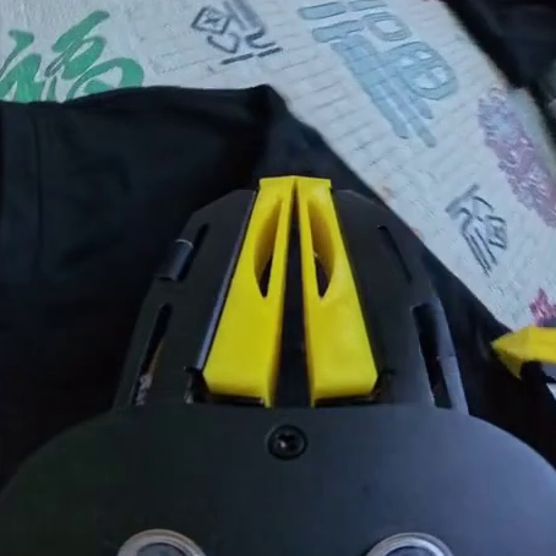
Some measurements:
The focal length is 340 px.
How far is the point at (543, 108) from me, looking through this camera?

12.8 inches

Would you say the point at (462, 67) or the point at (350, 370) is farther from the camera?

the point at (462, 67)

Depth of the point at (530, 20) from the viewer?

11.4 inches

